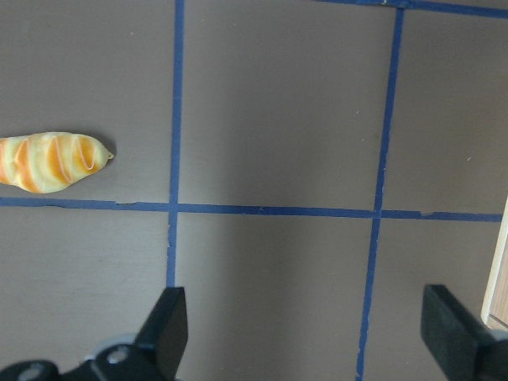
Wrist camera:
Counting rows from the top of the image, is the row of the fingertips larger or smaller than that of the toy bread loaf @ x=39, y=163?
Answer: larger
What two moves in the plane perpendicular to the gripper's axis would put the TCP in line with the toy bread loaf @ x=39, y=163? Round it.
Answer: left by 25cm / up by 3cm
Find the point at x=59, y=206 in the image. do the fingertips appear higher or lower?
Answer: lower
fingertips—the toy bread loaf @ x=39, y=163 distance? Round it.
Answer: 35cm
